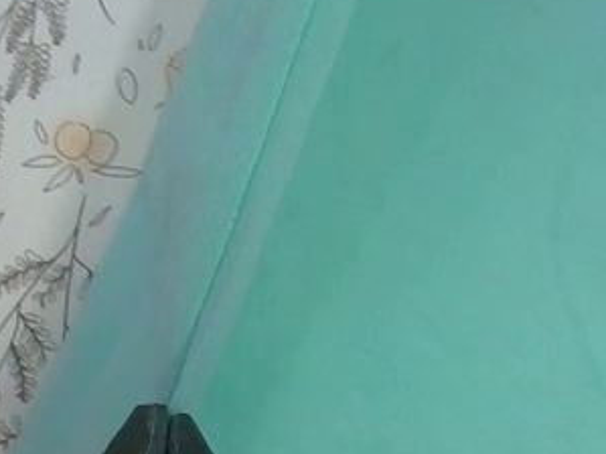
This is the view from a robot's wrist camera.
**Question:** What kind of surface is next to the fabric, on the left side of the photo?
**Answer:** A white surface with a plant pattern

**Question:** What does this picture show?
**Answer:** A close-up of teal-green fabric with a seam or folded edge, lying beside a white surface printed with leaves and round orange shapes.

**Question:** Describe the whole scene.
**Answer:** Teal-green fabric fills most of the view, with a paler band and a thin line running diagonally along its left side. To the left is a white surface decorated with grey leafy sprigs and pale orange round shapes. The dark tips of a gripper are visible at the bottom edge, by the line in the fabric.

**Question:** Tell me the distance between the camera and the spot at pixel x=276, y=140. Report lengths in inches. Number only.
**Answer:** 9.2

